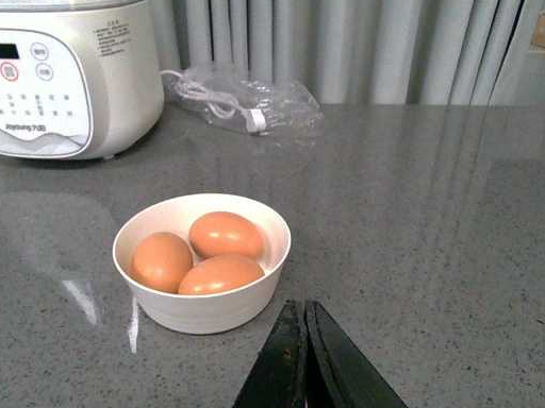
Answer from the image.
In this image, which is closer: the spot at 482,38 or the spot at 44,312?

the spot at 44,312

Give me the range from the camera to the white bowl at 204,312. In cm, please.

24.6 cm

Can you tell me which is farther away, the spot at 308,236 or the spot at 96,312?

the spot at 308,236

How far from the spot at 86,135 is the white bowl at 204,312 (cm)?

28.1 cm

